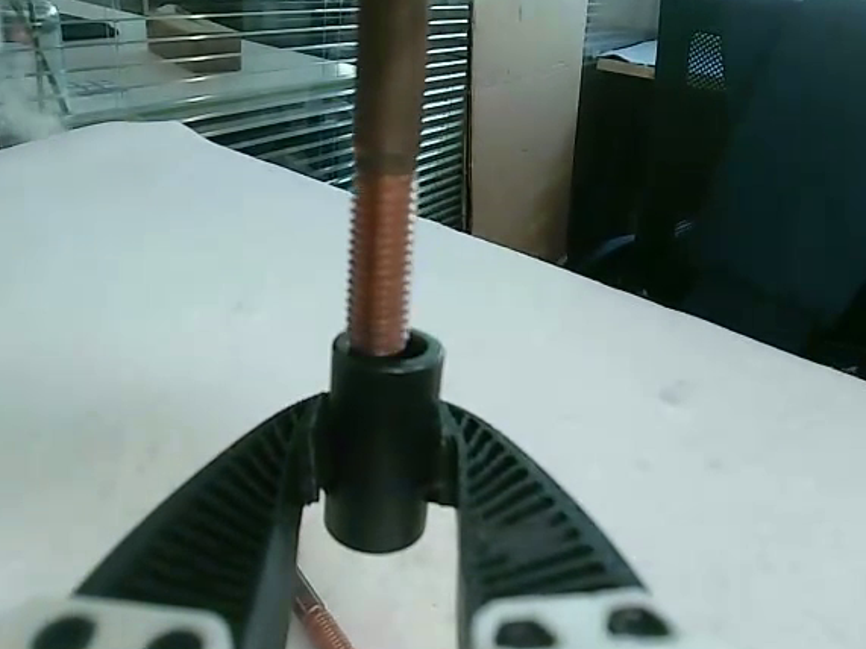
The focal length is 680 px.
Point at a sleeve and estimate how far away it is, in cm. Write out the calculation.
Location: (382, 482)
Edge pixels: (317, 442), (442, 442)
Apparent size = 442 - 317 = 125 px
True size ≈ 2.3 cm
Distance = focal length · true size / apparent size = 680 · 2.3 / 125 = 12.5 cm
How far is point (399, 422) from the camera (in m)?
0.119
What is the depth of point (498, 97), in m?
1.369
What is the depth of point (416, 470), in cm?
12.4
